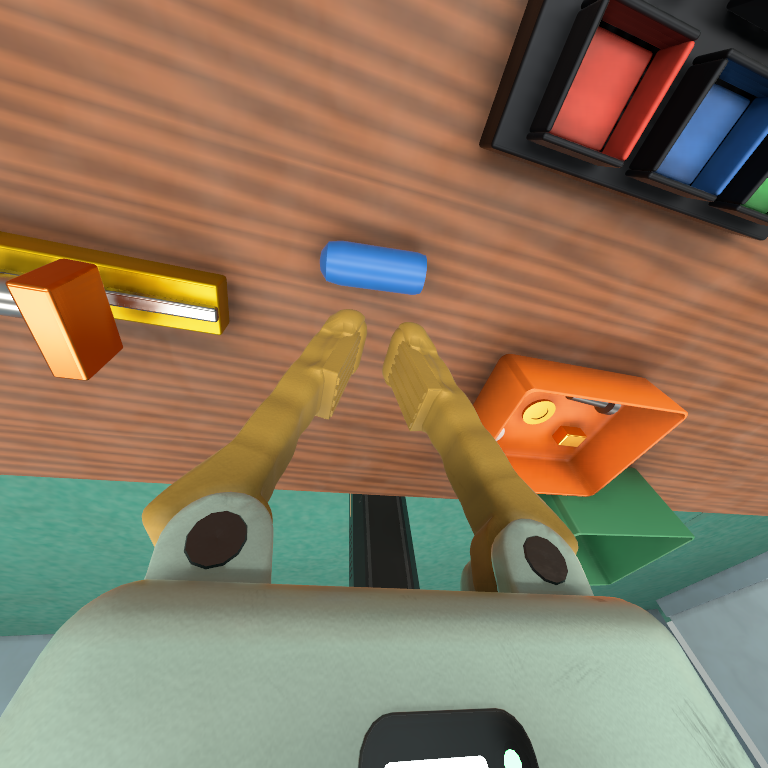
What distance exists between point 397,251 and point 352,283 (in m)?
0.033

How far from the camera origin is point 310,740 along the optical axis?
29mm

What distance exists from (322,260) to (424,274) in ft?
0.203

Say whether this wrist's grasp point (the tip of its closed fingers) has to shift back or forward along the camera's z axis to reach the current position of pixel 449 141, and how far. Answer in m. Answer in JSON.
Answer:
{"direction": "forward", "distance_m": 0.030}

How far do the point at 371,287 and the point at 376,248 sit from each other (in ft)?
0.074

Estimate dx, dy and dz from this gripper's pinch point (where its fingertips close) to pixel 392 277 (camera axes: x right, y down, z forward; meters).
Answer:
(0.009, -0.047, 0.048)

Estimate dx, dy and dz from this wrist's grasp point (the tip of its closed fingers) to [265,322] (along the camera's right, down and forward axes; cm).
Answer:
(-8.3, -2.8, 8.6)

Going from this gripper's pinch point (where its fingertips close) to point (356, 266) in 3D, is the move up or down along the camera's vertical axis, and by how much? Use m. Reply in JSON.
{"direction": "up", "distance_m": 0.052}

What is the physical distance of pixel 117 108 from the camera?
145 mm

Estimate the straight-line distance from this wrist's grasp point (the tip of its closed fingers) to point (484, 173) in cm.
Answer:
12.8

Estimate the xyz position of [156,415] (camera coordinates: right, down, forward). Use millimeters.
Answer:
(-201, 28, 266)

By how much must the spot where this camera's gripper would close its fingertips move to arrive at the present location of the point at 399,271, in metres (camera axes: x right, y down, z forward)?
(0.013, -0.050, 0.047)

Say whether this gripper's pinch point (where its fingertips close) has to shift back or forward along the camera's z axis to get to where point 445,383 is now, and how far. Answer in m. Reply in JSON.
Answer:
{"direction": "back", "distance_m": 0.025}

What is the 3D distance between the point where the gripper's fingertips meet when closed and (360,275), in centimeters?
6.7

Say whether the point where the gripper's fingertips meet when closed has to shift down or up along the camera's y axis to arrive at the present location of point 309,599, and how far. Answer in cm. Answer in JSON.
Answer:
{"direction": "down", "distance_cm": 4.5}

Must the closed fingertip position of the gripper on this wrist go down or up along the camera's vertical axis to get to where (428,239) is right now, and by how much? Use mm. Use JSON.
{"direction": "up", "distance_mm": 76}

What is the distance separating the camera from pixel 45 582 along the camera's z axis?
2.072 m

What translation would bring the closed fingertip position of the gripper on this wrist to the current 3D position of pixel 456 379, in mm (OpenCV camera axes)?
(69, 13, 137)

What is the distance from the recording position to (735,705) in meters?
3.171

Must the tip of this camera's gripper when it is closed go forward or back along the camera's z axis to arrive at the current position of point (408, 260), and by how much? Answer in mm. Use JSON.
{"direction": "forward", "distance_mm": 47}
